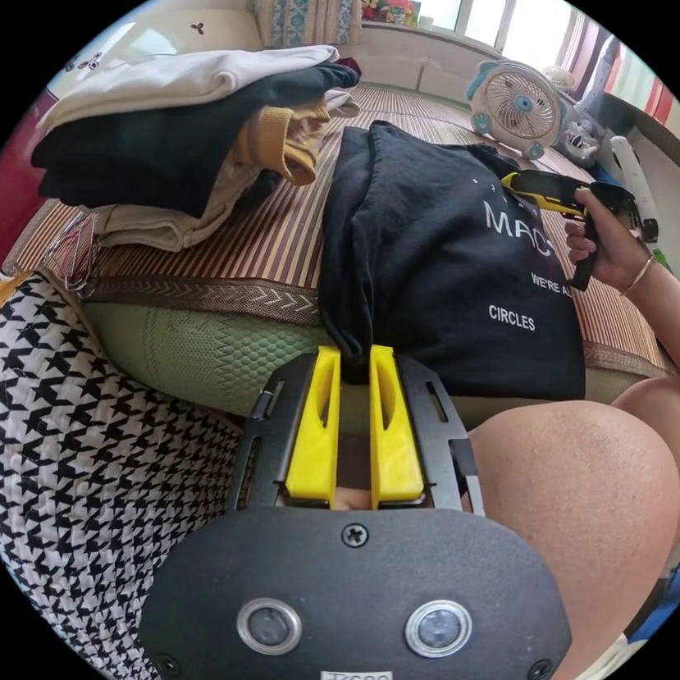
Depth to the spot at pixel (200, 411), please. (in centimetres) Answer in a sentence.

In this image, the depth of the spot at pixel (200, 411) is roughly 31.1 cm.

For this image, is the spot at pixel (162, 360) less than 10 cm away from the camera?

no

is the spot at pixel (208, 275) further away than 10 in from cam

no

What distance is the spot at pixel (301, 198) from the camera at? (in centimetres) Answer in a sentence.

From where the picture was taken, the spot at pixel (301, 198) is about 24.4 cm away.

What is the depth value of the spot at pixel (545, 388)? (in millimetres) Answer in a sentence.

The spot at pixel (545, 388) lies at roughly 165 mm from the camera.

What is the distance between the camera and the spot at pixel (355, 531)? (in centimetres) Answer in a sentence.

The distance between the lens and the spot at pixel (355, 531) is 4.6 cm.

